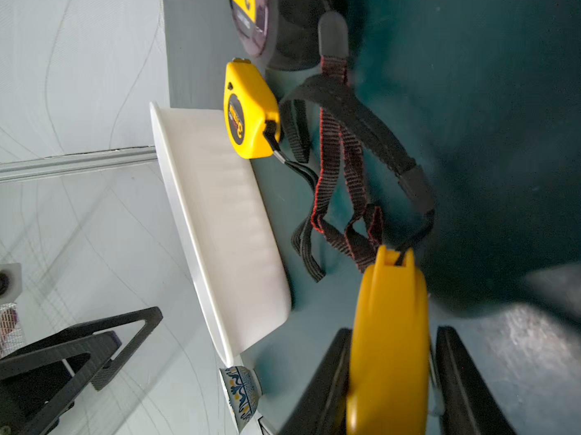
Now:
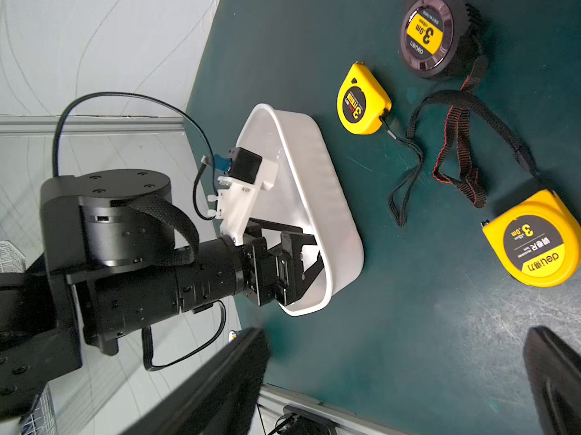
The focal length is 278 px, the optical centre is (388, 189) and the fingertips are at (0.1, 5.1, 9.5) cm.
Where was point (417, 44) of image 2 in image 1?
[242, 13]
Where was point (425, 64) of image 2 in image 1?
[258, 45]
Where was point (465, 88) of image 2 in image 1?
[315, 77]
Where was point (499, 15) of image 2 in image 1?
out of view
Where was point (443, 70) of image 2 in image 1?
[279, 49]
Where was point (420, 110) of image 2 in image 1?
[306, 118]
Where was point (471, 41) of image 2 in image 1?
out of view
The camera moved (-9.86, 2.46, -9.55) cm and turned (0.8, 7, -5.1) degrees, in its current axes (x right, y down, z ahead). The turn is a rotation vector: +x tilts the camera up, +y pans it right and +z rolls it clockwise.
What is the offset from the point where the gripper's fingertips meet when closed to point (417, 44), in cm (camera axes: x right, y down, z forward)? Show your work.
Match in image 1: (242, 13)
Lens distortion: small
With the camera's turn undone = (242, 13) rotated by (-0.8, -7, 5.1) degrees = (215, -9)
Shift in x = 215 - 417 = -202 px
Pixels from centre = 215 - 388 = -173 px
Depth = (focal length · move right - pixels from centre · move ahead) / shift = (278 · (-9.86) - (-173) · (-9.55)) / (-202) = (-2741.08 - 1652.15) / (-202) = -4393.23 / (-202) = 21.7 cm
Right of the camera ≈ 2.3 cm
Down from the camera ≈ -10.6 cm
From the fingertips = (right, down, depth) - fingertips = (2.3, -10.6, 21.7) - (0.1, 5.1, 9.5) = (2.2, -15.7, 12.2) cm
Between the fingers? no
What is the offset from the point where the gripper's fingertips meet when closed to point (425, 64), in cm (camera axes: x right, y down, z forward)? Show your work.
Match in image 1: (258, 45)
Lens distortion: small
With the camera's turn undone = (258, 45) rotated by (-0.8, -7, 5.1) degrees = (230, 28)
Shift in x = 230 - 425 = -195 px
Pixels from centre = 230 - 388 = -158 px
Depth = (focal length · move right - pixels from centre · move ahead) / shift = (278 · (-9.86) - (-158) · (-9.55)) / (-195) = (-2741.08 - 1508.9) / (-195) = -4249.98 / (-195) = 21.8 cm
Right of the camera ≈ 2.9 cm
Down from the camera ≈ -9.1 cm
From the fingertips = (right, down, depth) - fingertips = (2.9, -9.1, 21.8) - (0.1, 5.1, 9.5) = (2.8, -14.2, 12.3) cm
Between the fingers? no
